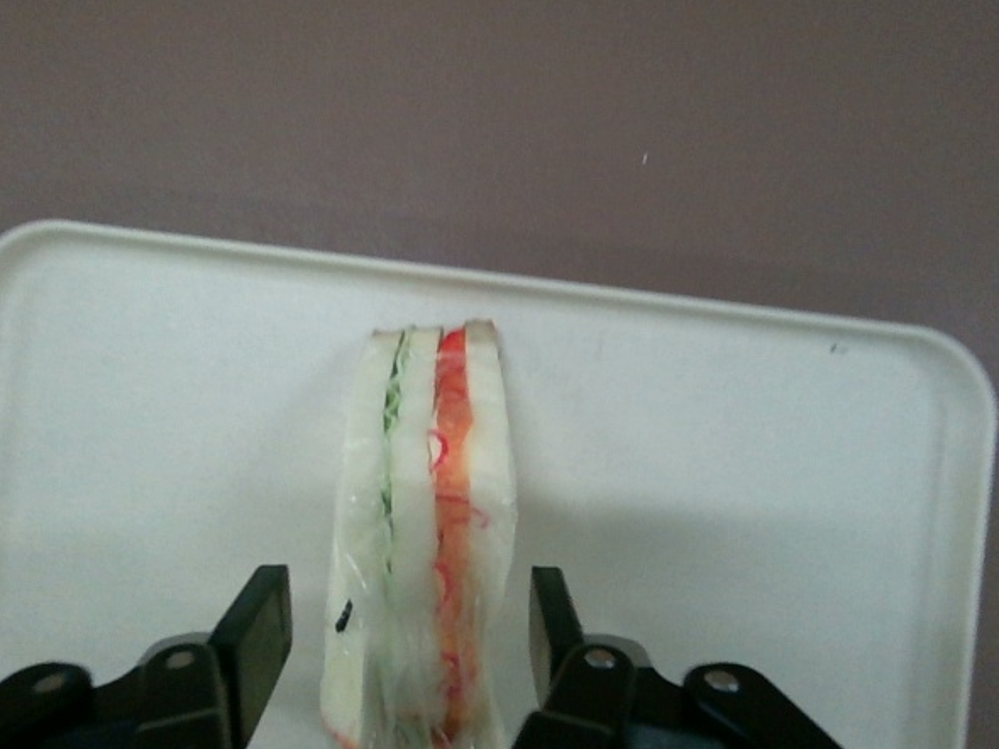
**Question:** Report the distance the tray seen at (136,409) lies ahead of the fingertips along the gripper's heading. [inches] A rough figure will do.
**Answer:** 3 inches in the pointing direction.

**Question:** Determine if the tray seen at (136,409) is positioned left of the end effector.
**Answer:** Yes.

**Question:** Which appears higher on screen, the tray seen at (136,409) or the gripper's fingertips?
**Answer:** In the shot, the tray seen at (136,409) appears higher than the gripper's fingertips.

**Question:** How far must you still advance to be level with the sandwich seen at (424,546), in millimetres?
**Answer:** I'd say 33 millimetres.

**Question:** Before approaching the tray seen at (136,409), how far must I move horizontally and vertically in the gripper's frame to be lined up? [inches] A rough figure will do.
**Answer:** Move 4 inches to the left and 1 inch up.

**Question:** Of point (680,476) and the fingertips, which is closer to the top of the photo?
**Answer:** Point (680,476) is closer to the top edge than the fingertips.

